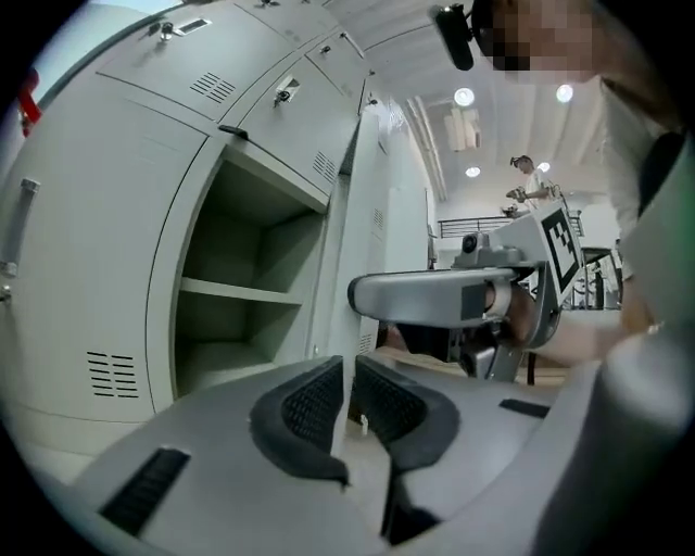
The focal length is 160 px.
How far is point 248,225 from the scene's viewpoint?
546mm

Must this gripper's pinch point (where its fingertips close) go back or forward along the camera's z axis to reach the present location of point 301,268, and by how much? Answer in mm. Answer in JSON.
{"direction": "forward", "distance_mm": 306}

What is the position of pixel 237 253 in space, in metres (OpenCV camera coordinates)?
(-0.398, -0.085, 0.521)

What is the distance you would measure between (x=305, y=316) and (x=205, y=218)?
46.7cm

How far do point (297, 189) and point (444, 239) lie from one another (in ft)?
20.596

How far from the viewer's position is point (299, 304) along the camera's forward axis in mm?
390

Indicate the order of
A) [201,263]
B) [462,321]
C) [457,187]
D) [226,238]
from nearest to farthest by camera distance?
[462,321]
[201,263]
[226,238]
[457,187]

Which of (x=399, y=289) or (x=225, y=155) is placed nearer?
(x=399, y=289)

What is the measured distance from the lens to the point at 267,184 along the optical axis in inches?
11.77

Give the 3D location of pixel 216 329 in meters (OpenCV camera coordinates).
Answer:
(-0.459, 0.183, 0.469)

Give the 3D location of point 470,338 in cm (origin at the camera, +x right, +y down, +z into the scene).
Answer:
(10.5, 5.3, 11.7)

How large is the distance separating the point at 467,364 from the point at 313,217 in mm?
438

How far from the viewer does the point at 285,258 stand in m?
0.469

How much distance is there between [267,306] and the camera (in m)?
0.479

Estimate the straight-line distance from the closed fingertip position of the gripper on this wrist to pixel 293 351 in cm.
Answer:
33.5

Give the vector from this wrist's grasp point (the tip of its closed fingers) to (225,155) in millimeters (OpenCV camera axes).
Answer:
(-207, -251, 82)

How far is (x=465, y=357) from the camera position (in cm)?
10.9

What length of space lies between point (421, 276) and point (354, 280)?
4.0 cm

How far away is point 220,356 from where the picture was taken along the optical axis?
0.383 m

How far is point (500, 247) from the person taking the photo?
0.096 metres

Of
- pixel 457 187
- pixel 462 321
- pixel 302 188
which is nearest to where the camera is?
pixel 462 321

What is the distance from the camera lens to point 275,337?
434 millimetres

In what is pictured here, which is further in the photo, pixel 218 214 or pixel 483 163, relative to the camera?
pixel 483 163

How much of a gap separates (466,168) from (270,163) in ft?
20.633

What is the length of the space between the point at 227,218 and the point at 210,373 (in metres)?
0.484

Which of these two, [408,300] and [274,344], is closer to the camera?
[408,300]

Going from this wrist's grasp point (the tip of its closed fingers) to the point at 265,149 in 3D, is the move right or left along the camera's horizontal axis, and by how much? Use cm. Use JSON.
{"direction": "left", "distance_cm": 15.5}
